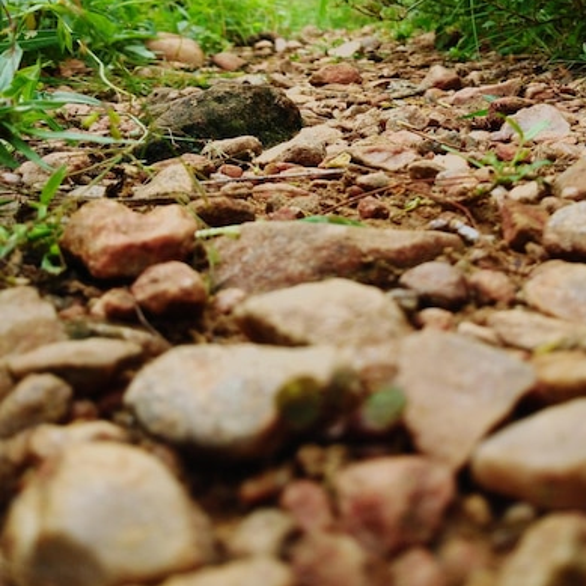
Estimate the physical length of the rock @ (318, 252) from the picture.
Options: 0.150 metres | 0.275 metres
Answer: 0.150 metres
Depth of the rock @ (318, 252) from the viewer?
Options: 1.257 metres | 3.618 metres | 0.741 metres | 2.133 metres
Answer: 0.741 metres
